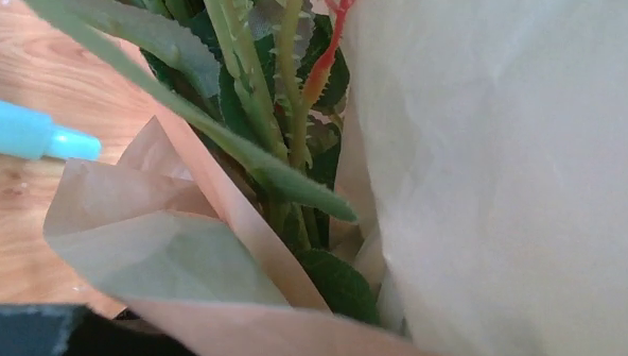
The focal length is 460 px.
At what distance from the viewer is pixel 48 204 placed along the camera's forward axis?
0.311 metres

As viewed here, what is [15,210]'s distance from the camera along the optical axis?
0.297m

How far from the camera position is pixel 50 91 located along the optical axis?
330 mm

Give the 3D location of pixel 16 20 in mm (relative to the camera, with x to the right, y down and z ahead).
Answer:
(-214, -113, 327)

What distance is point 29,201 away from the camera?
0.996ft

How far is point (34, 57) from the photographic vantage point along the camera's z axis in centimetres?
32.9

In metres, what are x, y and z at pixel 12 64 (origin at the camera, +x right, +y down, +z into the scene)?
(-0.210, -0.079, 0.317)

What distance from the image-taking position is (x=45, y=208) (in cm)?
30.9

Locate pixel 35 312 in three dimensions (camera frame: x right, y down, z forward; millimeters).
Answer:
(-21, 10, 35)

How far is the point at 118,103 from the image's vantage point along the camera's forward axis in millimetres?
364

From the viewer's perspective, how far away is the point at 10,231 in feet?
0.957

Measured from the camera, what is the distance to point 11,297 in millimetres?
284
